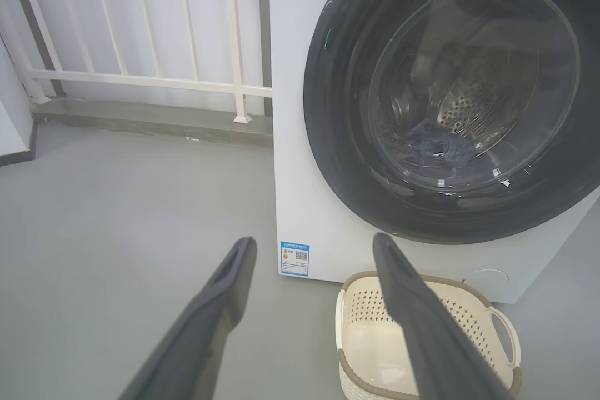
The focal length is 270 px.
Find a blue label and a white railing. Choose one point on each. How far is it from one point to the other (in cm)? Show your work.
Blue label: at (295, 259), depth ≈ 63.9 cm
White railing: at (133, 80), depth ≈ 124.7 cm
Difference across the image ≈ 112.5 cm
Depth difference = 124.7 - 63.9 = 60.8 cm
Straight-line distance = √(difference across the image² + depth difference²) = √(112.5² + 60.8²) = 127.9 cm
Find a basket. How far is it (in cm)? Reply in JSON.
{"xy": [484, 328], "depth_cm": 50.4}
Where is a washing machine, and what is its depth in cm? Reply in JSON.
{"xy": [295, 166], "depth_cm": 49.3}
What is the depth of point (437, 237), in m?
0.499
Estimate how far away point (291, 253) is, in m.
0.629
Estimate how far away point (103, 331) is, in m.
0.552
